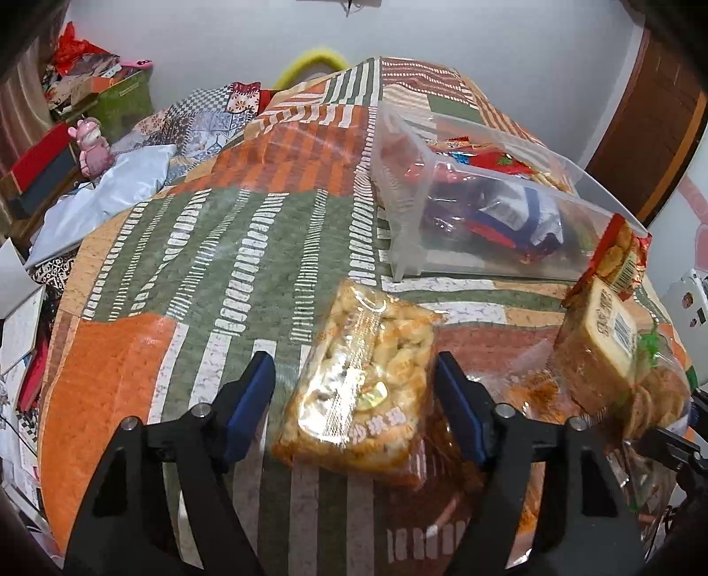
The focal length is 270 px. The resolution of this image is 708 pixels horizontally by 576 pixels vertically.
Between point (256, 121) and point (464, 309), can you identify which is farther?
point (256, 121)

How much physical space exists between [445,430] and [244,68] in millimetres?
1631

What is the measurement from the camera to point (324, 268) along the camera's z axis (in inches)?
6.21

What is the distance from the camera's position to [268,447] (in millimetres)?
95

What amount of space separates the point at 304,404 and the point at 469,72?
68.92 inches

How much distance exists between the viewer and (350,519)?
82 millimetres

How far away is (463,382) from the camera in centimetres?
8.7

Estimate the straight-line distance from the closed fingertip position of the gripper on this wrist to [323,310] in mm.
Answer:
29

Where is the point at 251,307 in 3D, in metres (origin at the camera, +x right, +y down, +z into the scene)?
(-0.055, 0.012, 0.138)

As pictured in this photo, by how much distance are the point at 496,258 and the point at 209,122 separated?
34.10 inches

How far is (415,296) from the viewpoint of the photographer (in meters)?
0.151

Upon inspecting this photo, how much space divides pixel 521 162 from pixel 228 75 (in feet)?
5.143

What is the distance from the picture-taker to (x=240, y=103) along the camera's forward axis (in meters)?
0.664

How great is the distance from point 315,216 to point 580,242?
200mm

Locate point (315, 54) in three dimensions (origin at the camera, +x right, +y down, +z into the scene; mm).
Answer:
(-201, -1178, 999)

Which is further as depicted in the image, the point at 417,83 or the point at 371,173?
the point at 417,83

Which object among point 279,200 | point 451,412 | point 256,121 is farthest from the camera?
point 256,121

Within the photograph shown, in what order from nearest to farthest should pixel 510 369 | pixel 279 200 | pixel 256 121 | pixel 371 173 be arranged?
pixel 510 369, pixel 279 200, pixel 371 173, pixel 256 121

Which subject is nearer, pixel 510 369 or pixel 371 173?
pixel 510 369

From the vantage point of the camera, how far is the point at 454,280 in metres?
0.164

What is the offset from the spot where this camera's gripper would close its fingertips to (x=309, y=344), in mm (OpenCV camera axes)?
(-22, -6, 1)

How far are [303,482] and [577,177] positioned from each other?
15.25 inches

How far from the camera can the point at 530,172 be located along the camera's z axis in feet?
0.507

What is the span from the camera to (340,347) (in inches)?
3.94

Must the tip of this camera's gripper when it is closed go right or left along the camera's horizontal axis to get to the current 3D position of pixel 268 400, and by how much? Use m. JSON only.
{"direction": "left", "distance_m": 0.034}

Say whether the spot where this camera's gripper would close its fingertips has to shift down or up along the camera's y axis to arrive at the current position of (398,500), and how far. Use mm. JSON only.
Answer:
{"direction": "down", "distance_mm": 56}

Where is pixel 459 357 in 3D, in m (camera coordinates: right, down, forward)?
(0.054, 0.036, 0.129)
